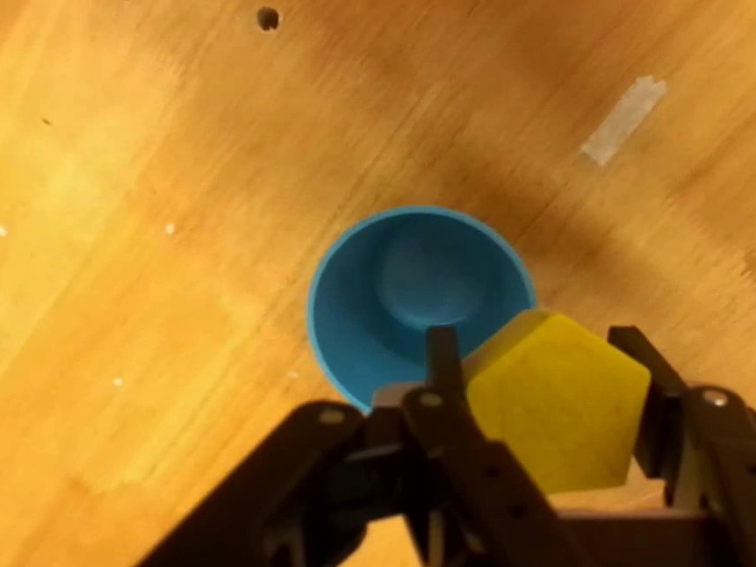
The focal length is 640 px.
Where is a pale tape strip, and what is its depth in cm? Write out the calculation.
Pixel: (624, 120)
Endpoints: (591, 160), (655, 79)
Apparent size = √((655 − 591)² + (160 − 79)²) = 103 px
True size ≈ 4.2 cm
Distance = focal length × true size / apparent size = 640 × 4.2 / 103 = 26.1 cm
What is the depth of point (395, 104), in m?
0.29
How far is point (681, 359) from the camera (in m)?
0.30
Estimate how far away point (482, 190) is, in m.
0.29
